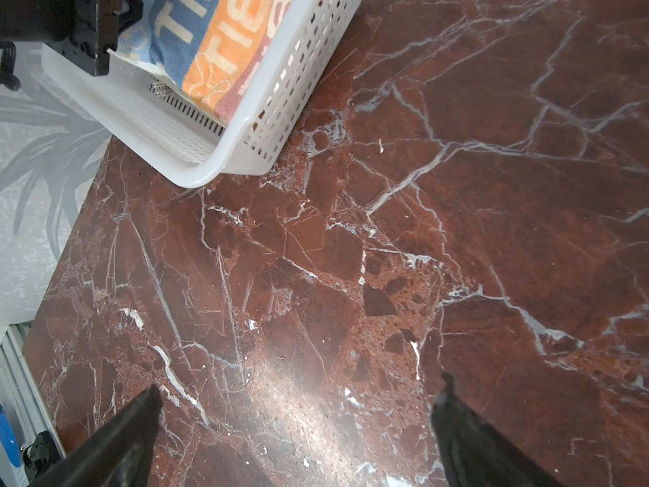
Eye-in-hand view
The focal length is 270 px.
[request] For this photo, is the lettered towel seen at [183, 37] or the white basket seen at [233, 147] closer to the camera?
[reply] the white basket
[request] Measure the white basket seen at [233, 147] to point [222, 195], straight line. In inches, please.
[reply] 5.7 inches
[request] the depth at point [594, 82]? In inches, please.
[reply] 8.2 inches
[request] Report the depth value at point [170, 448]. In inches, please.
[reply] 11.6 inches
